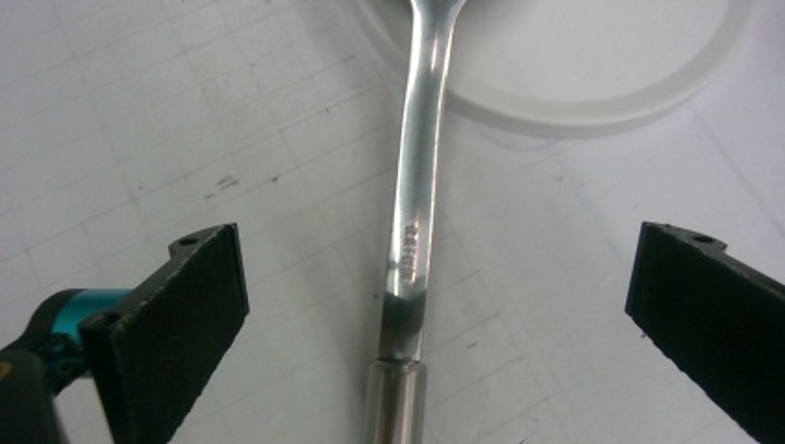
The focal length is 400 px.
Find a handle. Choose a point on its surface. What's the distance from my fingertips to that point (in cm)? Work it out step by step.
Where the fingertips would meet: pixel (424, 244), depth ~ 11.2 cm
Handle: pixel (397, 378), depth ~ 15.6 cm
Ahead = object depth - fingertip depth = 15.6 - 11.2 = 4.4 cm
Right of the fingertips ~ -0.7 cm
Down from the fingertips ~ 5.4 cm
Distance = sqrt(ahead**2 + right**2 + down**2) = sqrt(4.4**2 + (-0.7)**2 + 5.4**2) = 7.0 cm
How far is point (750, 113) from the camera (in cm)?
19.1
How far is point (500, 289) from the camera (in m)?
0.17
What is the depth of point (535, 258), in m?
0.17
